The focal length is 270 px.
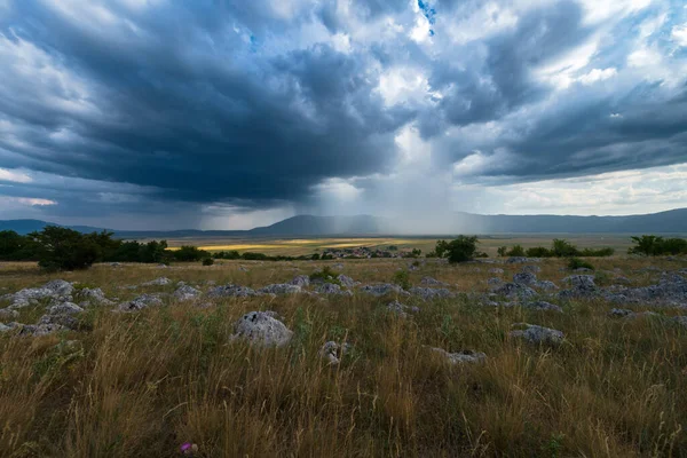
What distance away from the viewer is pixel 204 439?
2.32 meters

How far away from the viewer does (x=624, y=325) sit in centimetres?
586

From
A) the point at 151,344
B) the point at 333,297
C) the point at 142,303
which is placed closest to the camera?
the point at 151,344

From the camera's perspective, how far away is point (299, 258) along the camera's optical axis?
222ft

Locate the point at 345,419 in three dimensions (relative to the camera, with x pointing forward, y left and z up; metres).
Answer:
(2.70, -0.02, -1.87)

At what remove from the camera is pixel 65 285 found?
12109 mm

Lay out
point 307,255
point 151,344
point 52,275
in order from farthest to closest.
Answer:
point 307,255 → point 52,275 → point 151,344

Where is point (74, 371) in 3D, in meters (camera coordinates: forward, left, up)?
(3.40, 3.33, -1.77)

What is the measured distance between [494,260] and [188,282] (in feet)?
103

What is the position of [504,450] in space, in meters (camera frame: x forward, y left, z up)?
(2.42, -1.42, -1.96)

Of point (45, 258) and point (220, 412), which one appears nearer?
point (220, 412)

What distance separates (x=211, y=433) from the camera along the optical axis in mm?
2383

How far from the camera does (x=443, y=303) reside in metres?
8.07

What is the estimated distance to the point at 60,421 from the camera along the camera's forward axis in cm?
265

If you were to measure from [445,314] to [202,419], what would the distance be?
5442mm

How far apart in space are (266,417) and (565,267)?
1109 inches

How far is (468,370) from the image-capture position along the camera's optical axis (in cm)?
379

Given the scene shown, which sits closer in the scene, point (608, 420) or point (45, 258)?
point (608, 420)

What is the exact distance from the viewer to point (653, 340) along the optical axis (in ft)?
16.0

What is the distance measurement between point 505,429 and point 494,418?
0.12m

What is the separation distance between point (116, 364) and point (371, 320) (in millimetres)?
4479

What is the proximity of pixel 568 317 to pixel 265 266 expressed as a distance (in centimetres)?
3007

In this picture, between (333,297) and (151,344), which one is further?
(333,297)
